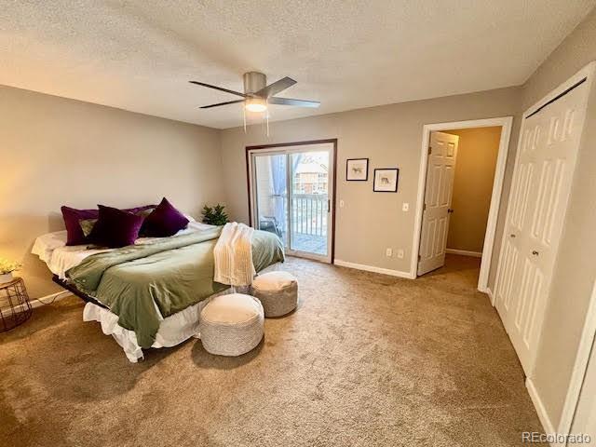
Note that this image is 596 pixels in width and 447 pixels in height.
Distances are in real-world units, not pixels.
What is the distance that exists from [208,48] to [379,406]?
281cm

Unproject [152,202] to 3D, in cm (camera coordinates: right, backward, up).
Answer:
(-234, -395, 34)

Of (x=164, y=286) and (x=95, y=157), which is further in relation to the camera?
(x=95, y=157)

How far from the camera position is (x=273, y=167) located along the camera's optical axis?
4629 millimetres

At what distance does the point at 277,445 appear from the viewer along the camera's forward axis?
1.38 meters

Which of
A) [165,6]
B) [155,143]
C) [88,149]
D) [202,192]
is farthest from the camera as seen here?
[202,192]

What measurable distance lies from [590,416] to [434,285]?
222 centimetres

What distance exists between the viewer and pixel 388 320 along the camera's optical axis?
2.55 meters

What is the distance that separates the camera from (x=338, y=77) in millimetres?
2418

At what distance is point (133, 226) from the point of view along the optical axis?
2895 millimetres

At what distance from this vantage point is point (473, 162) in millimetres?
4289

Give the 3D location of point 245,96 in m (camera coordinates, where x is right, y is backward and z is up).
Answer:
(-0.46, -2.16, 1.11)

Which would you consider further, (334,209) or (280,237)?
(280,237)

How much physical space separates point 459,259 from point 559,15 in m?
3.64

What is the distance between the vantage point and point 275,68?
2186 mm

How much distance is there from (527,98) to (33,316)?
5.62m

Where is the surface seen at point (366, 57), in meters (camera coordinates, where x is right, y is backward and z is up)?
(0.56, -2.00, 1.35)

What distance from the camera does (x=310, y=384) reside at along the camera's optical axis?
1.78 m

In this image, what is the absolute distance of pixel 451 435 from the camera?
1427 millimetres

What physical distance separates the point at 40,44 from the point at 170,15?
1139mm

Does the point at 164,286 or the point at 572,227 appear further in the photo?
the point at 164,286

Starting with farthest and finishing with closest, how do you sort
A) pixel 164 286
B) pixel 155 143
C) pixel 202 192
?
pixel 202 192, pixel 155 143, pixel 164 286

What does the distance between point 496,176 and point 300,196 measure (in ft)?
9.13
